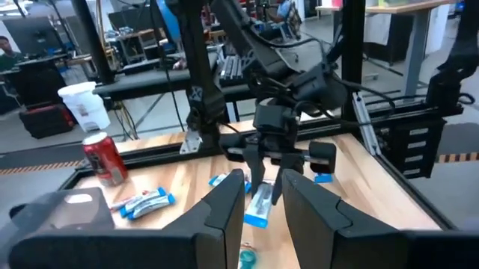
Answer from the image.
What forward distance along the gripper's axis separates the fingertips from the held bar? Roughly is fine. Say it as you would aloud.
one hundred ninety-four millimetres
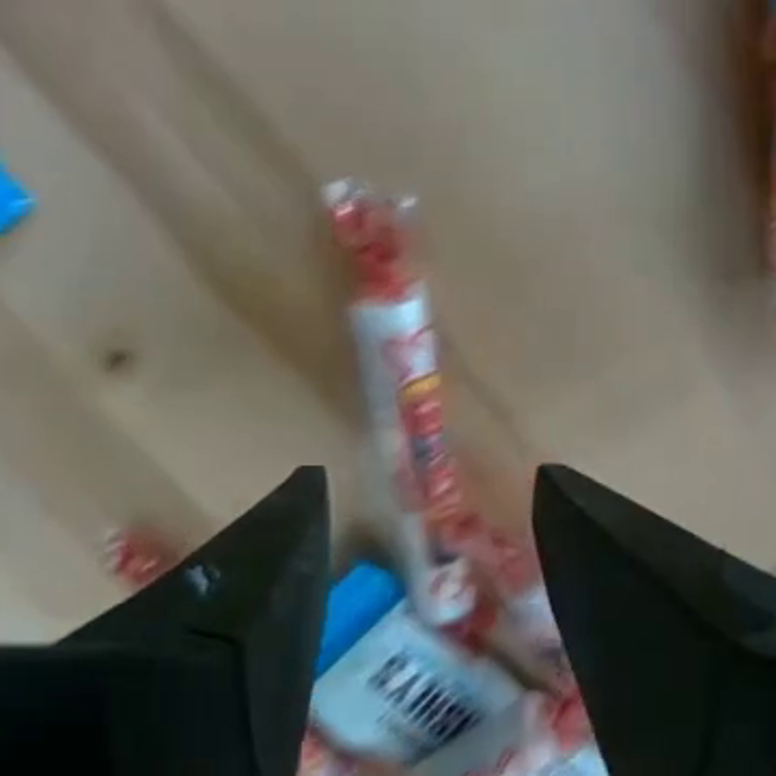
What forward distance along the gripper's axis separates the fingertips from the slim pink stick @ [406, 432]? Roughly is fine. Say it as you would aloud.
seventeen millimetres
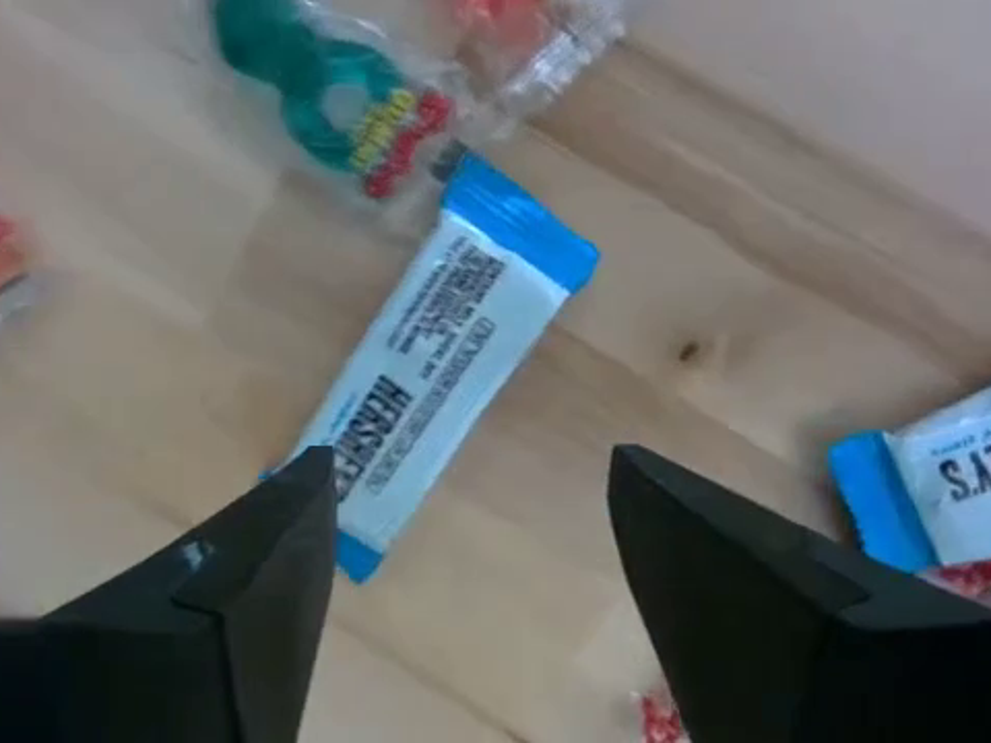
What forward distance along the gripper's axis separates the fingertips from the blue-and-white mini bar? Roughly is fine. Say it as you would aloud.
thirty-three millimetres
